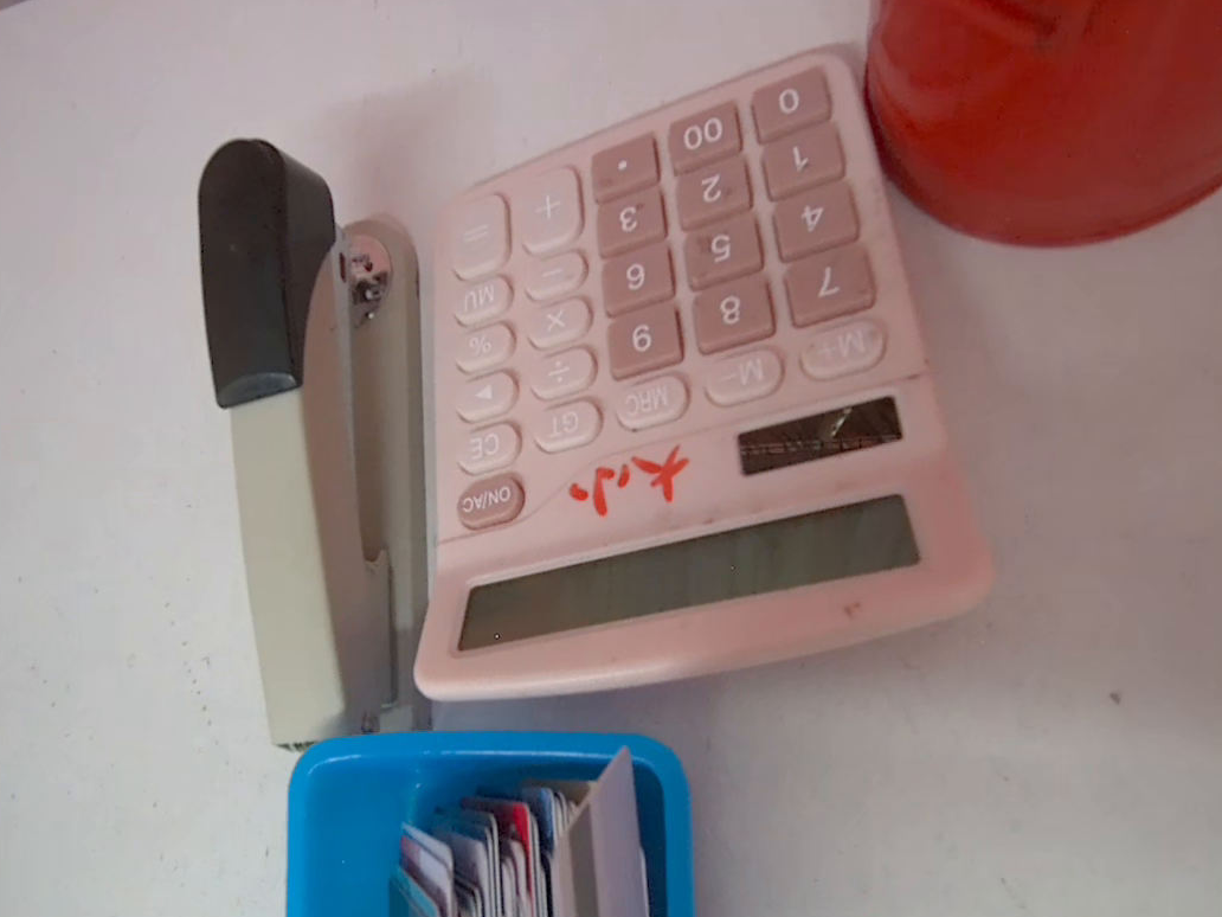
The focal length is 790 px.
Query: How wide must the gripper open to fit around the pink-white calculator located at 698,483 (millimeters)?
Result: 117 mm
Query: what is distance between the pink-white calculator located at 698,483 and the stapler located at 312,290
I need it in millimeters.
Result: 108 mm
